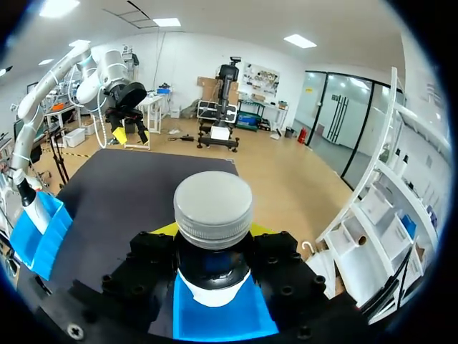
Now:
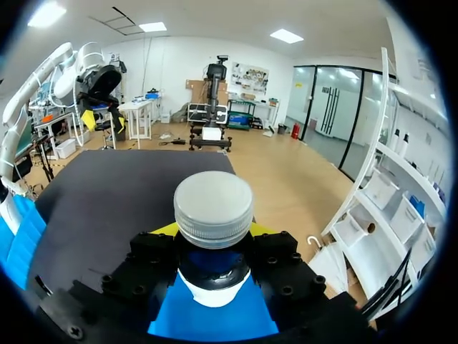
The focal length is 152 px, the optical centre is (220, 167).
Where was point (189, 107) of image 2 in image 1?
[200, 104]
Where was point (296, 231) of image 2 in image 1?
[295, 233]
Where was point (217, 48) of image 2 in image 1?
[230, 47]
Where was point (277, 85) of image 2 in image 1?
[287, 88]
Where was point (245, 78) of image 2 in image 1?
[256, 79]
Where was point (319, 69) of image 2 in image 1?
[330, 76]
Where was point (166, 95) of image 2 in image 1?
[177, 91]
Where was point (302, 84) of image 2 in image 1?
[312, 90]
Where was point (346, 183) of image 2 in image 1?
[346, 192]
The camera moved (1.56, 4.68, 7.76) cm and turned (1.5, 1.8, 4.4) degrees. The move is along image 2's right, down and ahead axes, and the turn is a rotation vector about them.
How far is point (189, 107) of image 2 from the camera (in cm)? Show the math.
Same point in image 1: (200, 104)
Lens distortion: too large to triangulate
Depth by eye ≈ 328.0 cm
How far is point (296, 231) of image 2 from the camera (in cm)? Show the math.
Same point in image 1: (295, 233)
Lens distortion: too large to triangulate
Depth by eye ≈ 119.2 cm
